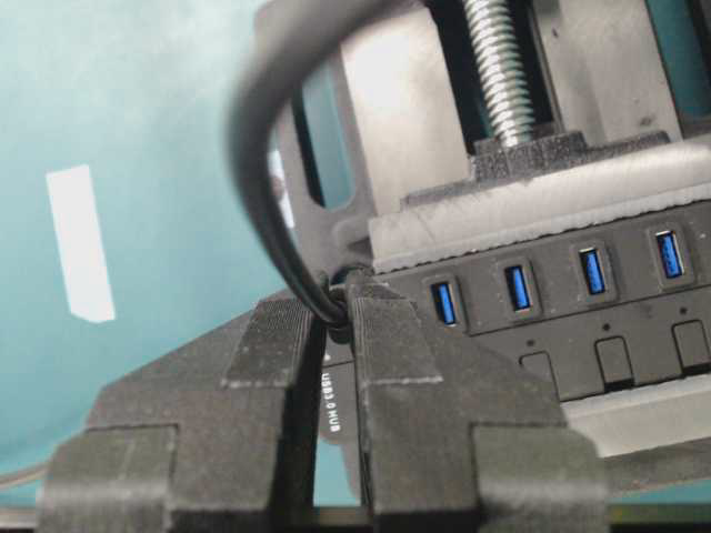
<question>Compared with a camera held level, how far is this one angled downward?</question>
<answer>80 deg</answer>
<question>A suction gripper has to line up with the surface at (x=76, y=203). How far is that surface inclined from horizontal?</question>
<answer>0 deg</answer>
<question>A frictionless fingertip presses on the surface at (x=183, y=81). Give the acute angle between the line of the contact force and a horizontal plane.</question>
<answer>90 deg</answer>
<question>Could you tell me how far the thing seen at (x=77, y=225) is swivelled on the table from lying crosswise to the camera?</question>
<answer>78 deg</answer>
